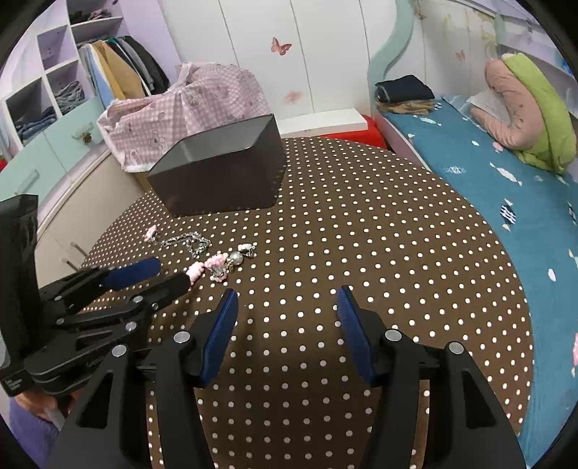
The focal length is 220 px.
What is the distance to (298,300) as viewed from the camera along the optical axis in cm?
15.3

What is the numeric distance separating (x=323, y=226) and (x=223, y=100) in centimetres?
89.2

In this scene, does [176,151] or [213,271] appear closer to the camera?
[213,271]

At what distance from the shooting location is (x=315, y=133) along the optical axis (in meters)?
1.120

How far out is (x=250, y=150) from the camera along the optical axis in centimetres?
17.8

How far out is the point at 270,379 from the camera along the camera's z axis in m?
0.120

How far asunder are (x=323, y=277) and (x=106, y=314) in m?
0.150

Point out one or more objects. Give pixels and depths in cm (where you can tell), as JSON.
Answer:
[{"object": "jewelry", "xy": [220, 265], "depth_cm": 18.3}, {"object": "blue sheet", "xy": [506, 188]}]

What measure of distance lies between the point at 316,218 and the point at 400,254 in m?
0.081

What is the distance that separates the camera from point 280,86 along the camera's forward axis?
45.94 inches

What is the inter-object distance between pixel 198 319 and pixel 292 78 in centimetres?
147.0

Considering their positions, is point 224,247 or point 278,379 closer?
point 278,379

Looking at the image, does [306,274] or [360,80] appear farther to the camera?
[360,80]

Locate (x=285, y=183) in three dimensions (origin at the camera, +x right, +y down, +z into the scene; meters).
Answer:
(0.001, -0.065, 0.249)

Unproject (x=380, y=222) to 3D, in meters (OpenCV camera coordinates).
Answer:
(0.082, -0.015, 0.180)

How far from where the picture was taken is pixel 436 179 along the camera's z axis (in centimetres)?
19.6

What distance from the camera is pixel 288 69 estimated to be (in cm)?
107.6

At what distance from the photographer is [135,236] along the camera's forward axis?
0.265 meters
